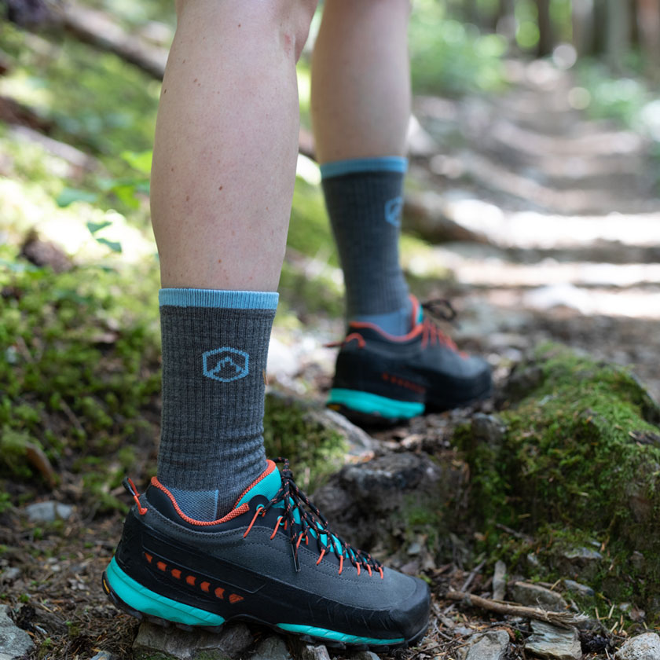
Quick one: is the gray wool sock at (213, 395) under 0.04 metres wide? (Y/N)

N.

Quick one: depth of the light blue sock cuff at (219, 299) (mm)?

I'd say 793 millimetres.

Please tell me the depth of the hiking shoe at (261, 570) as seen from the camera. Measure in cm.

82.9 centimetres or so.

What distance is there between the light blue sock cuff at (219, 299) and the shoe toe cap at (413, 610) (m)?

Close to 0.328 metres.

